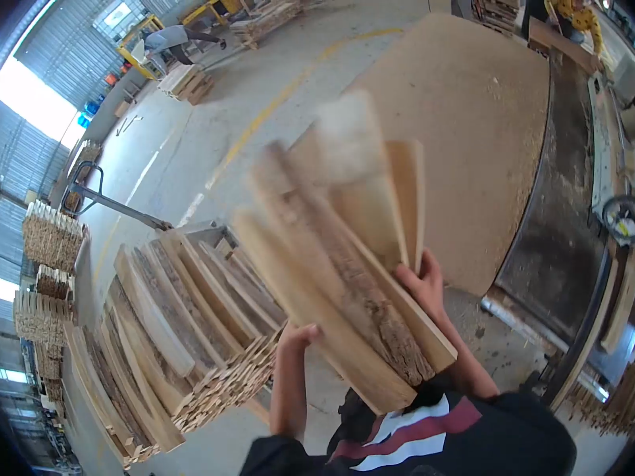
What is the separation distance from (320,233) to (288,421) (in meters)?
0.383

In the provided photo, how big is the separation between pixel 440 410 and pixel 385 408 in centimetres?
9.3

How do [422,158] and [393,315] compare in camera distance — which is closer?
[393,315]

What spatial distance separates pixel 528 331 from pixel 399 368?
537 millimetres

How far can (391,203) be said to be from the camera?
15.33 inches

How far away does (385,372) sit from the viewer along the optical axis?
0.310 metres

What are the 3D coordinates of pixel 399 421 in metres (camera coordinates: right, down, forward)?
(0.131, 0.299, 0.296)

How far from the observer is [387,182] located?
389mm

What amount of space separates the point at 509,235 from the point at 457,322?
865 mm

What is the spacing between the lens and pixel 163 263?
633 millimetres

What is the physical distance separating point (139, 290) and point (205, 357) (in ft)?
0.902

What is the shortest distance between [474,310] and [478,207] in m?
0.947

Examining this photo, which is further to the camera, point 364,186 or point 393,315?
point 364,186

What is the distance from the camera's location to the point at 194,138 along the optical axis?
7.602ft

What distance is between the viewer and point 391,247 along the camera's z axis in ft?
1.266

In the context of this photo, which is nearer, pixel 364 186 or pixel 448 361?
pixel 448 361

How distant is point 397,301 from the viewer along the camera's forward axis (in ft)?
1.095

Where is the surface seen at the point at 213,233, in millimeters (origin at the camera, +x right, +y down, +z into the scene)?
(-717, -30, 1573)

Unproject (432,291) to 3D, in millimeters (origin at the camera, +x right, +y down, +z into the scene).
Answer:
(190, 89, 366)

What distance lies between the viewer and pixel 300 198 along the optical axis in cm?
39.2

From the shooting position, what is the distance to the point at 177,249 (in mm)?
704
